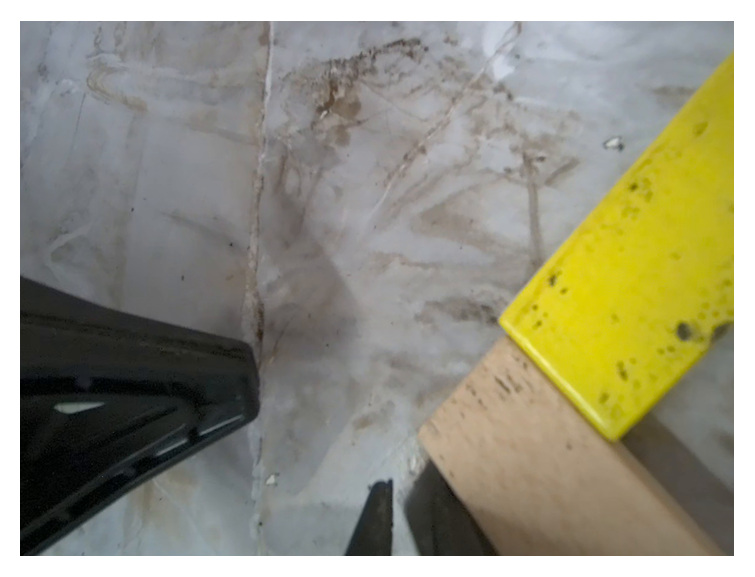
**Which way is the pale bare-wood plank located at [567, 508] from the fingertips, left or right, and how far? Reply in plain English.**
For the pale bare-wood plank located at [567, 508]: 0.027 m right.

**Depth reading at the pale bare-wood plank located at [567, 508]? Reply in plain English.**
It's about 0.073 m away.

